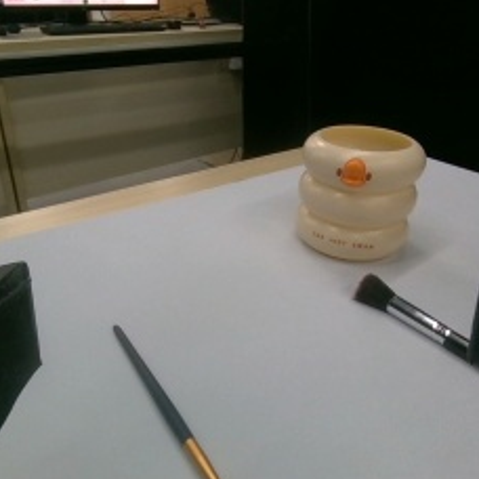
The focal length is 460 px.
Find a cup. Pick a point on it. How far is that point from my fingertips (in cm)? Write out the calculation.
Where the fingertips would meet: pixel (244, 278), depth: about 11.4 cm
Cup: pixel (364, 158), depth: about 35.3 cm
Forward = object depth - fingertip depth = 35.3 - 11.4 = 23.9 cm
Right of the fingertips: about 11.3 cm
Down from the fingertips: about -7.7 cm
Straight-line distance = sqrt(forward^2 + right^2 + down^2) = sqrt(23.9^2 + 11.3^2 + (-7.7)^2) = 27.5 cm
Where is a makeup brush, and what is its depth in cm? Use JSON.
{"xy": [375, 295], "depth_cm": 34.0}
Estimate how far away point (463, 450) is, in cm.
23.7
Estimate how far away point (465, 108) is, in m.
1.09
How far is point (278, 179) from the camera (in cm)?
57.3
